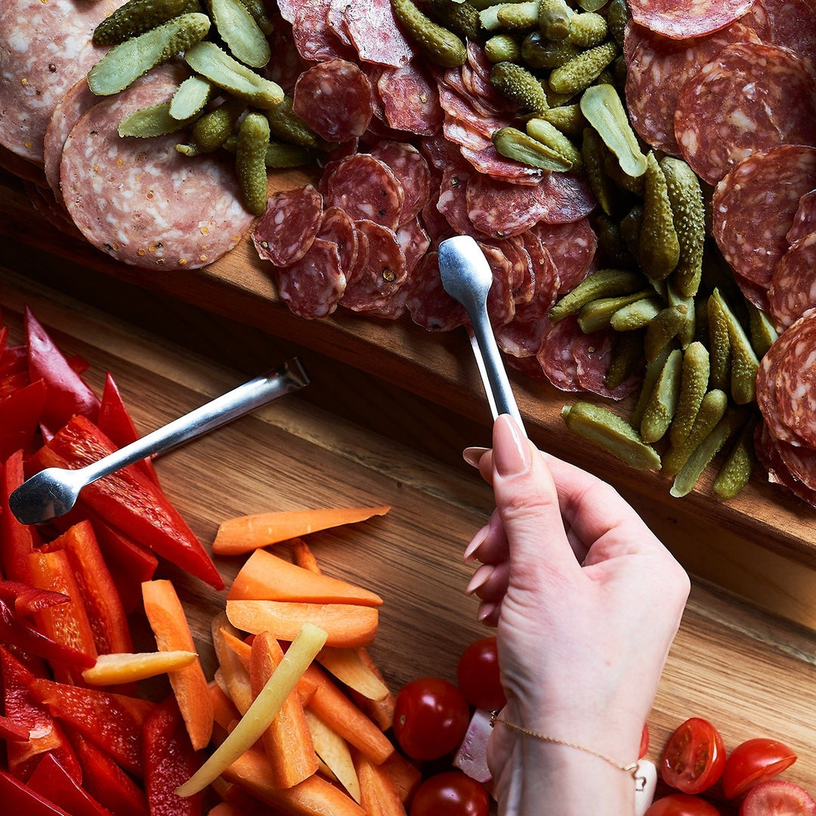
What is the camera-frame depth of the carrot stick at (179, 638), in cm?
74.1
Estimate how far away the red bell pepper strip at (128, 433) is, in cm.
76.0
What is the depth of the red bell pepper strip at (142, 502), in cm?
75.1
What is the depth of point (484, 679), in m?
0.744
